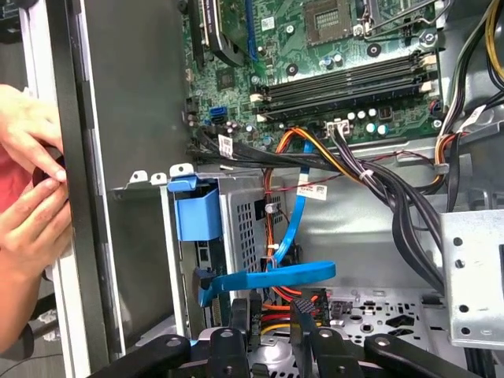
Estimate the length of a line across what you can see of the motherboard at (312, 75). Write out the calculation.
Physical span ≈ 24.2 cm
Opposite edges: (186, 75), (437, 75)
Span in the image = 437 - 186 = 251 px
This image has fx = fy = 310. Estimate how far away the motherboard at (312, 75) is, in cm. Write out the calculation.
Distance = focal length · physical span / span in the image = 310 · 24.2 / 251 = 29.9 cm
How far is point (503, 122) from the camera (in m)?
0.143
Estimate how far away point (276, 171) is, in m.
0.324
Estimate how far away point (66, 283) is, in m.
0.474
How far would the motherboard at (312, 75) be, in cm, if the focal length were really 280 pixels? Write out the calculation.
Distance = focal length · physical span / span in the image = 280 · 24.2 / 251 = 27.0 cm
